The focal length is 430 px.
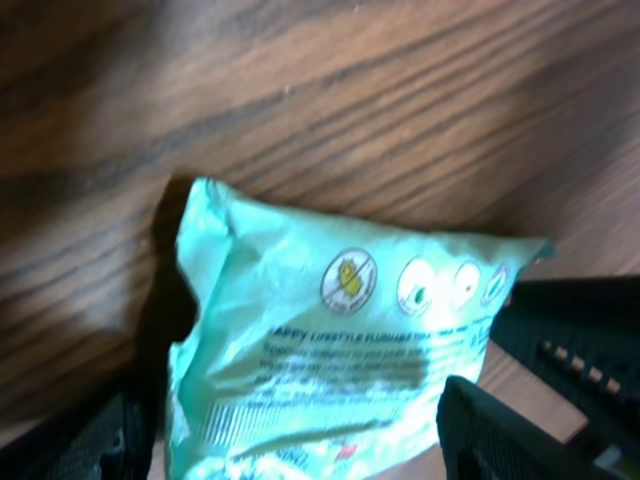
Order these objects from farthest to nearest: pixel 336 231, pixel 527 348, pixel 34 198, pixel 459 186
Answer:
1. pixel 527 348
2. pixel 459 186
3. pixel 336 231
4. pixel 34 198

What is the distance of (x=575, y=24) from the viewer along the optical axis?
11.4 cm

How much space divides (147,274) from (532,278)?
0.148 m

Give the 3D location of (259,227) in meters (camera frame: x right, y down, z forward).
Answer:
(-0.011, -0.002, 0.080)

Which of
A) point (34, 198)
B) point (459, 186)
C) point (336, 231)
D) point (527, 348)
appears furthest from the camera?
point (527, 348)

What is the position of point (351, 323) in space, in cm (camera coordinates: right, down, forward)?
(0.6, 1.7, 9.1)

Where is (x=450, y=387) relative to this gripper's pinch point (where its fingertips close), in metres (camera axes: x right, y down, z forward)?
(0.036, -0.002, 0.001)

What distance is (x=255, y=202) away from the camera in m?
0.081

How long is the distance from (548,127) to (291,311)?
9.7cm

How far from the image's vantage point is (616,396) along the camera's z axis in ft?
0.426

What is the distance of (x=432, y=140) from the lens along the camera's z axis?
0.349 feet

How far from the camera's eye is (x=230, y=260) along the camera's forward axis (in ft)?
0.260

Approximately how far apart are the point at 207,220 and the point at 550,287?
4.66 inches

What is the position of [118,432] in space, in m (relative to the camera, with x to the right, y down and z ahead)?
(-0.040, 0.038, 0.083)

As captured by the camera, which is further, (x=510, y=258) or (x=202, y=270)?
(x=510, y=258)

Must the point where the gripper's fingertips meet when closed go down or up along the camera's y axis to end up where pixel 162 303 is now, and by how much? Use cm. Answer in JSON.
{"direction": "up", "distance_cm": 2.1}

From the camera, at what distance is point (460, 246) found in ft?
0.355

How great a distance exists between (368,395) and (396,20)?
8.0 centimetres

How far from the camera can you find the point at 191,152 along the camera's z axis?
0.075m

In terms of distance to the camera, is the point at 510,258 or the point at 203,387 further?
the point at 510,258

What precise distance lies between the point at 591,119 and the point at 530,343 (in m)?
0.072

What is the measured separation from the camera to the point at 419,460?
202 millimetres

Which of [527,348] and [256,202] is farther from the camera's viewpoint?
[527,348]

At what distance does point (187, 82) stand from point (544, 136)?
10.7 centimetres

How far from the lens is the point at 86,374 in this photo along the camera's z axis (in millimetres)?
85

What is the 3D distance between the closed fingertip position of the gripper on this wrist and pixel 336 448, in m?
0.020

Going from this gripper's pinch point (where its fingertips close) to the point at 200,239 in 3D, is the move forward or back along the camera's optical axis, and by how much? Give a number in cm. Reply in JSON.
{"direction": "back", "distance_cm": 1.7}
